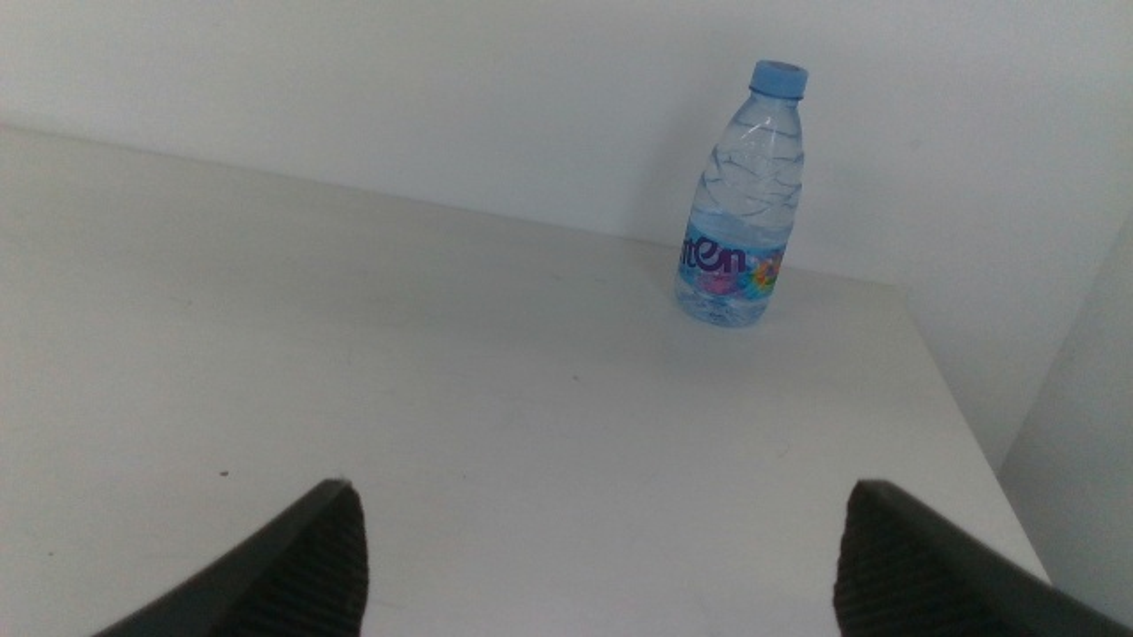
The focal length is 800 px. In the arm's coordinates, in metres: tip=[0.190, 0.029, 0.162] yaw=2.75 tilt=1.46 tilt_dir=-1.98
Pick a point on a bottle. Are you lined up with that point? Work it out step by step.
Bottle: at (740, 218)
Where the gripper would land if lowered vertically: below the image
Offset right in the image ~ 0.113 m
Offset up in the image ~ 0.387 m
Image right, in the arm's axes = (cos(yaw), sin(yaw)) = (cos(2.75), sin(2.75)) = (-0.924, 0.382)
Image up, in the arm's axes = (-sin(yaw), cos(yaw)) = (-0.382, -0.924)
Move = offset right * image right + offset up * image up = 0.113 * (-0.924, 0.382) + 0.387 * (-0.382, -0.924) = (-0.252, -0.314) m
Target = tip + move = (0.190, 0.029) + (-0.252, -0.314) = (-0.062, -0.285) m
Distance to move = sqrt((-0.252)**2 + (-0.314)**2) = 0.403 m
Lined up (within 0.02 m)? 0.403 >= 0.02, so no
